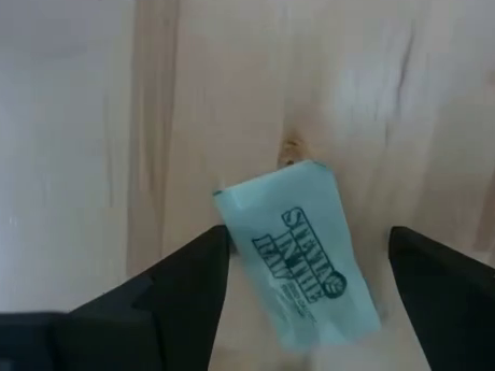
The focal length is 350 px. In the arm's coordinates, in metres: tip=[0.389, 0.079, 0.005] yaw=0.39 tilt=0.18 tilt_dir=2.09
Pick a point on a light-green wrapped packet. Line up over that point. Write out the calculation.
Light-green wrapped packet: at (300, 256)
Where the gripper would land: (311, 240)
Gap right in the picture ≈ -0.003 m
Gap up in the picture ≈ -0.005 m
Picture right, in the arm's axes = (cos(yaw), sin(yaw)) = (cos(0.39), sin(0.39)) = (0.925, 0.380)
Picture up, in the arm's axes = (-sin(yaw), cos(yaw)) = (-0.380, 0.925)
Move = gap right × picture right + gap up × picture up = -0.003 × (0.925, 0.380) + (-0.005) × (-0.380, 0.925) = (-0.001, -0.006) m
Goal = tip + move = (0.389, 0.079) + (-0.001, -0.006) = (0.388, 0.073) m
Distance to move = √((-0.001)² + (-0.006)²) = 0.006 m
Lined up to begin with (within 0.02 m)? 0.006 < 0.02, so yes
